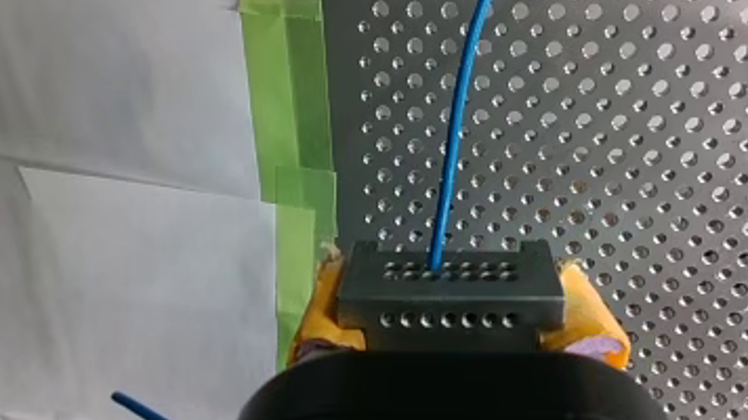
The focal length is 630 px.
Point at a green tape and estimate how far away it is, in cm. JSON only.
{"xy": [291, 89], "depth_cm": 38.9}
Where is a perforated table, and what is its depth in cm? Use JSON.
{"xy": [673, 141], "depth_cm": 36.7}
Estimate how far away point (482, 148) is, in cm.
38.5
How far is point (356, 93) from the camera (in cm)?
38.3
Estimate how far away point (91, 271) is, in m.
0.473
